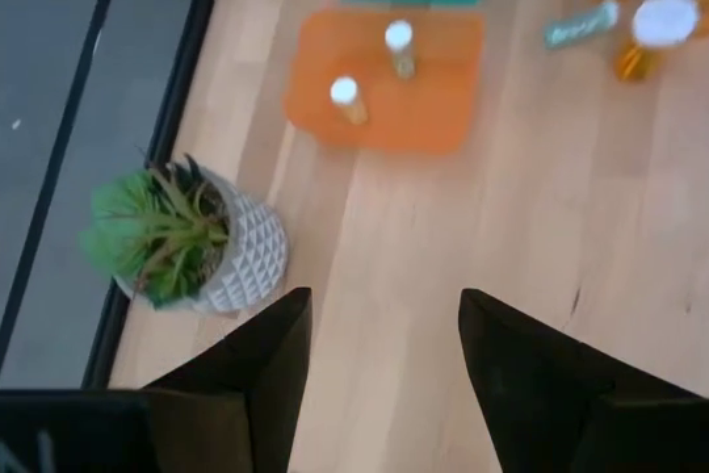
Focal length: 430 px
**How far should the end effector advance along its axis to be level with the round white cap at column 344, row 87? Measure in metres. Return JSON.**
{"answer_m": 0.351}

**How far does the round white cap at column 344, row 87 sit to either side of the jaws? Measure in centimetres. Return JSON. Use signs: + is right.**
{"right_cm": -1.3}

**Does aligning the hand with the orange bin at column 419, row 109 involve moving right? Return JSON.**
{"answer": true}

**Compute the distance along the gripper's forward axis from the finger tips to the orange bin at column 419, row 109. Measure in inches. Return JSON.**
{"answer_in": 15.3}

